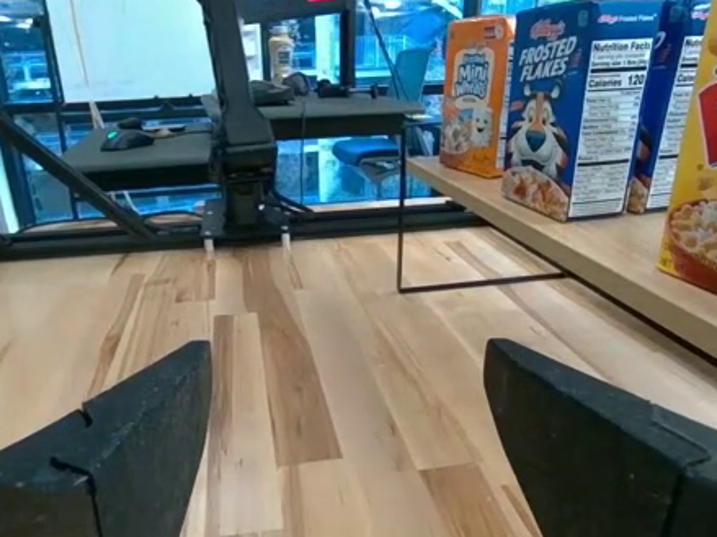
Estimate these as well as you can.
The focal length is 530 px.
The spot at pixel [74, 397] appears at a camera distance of 15.6 inches.
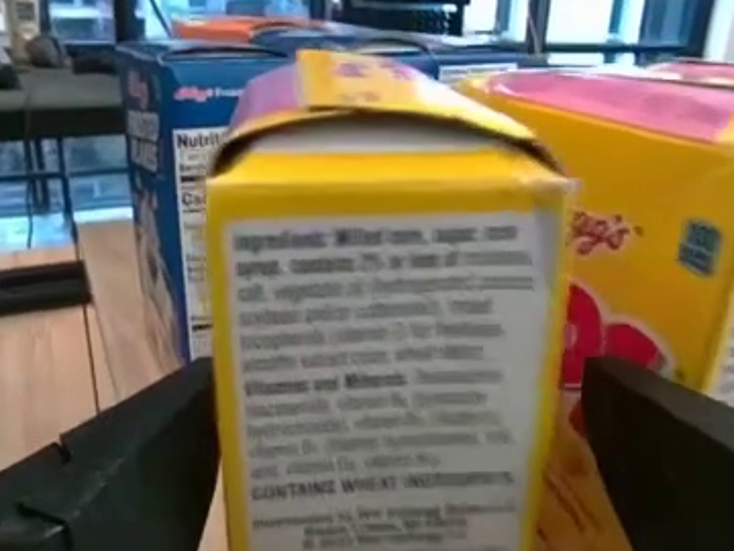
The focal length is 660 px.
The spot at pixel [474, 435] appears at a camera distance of 3.2 inches.
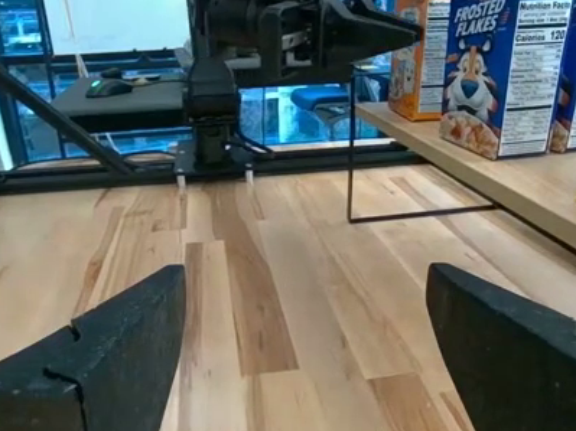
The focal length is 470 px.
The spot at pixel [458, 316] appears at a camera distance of 3.6 inches.
